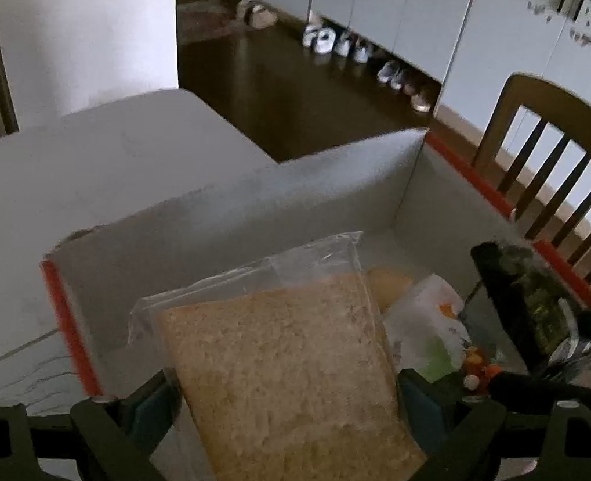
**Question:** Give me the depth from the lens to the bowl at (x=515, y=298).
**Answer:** I don't see the bowl anywhere in the frame.

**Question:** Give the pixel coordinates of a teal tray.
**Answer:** No teal tray in view, so I can't say.

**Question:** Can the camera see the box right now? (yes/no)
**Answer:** yes

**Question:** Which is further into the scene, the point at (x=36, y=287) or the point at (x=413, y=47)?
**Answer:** As for the point at (x=36, y=287) and the point at (x=413, y=47), the farther away is the point at (x=413, y=47).

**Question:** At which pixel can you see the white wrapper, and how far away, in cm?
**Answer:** (x=427, y=326), 24.3 cm

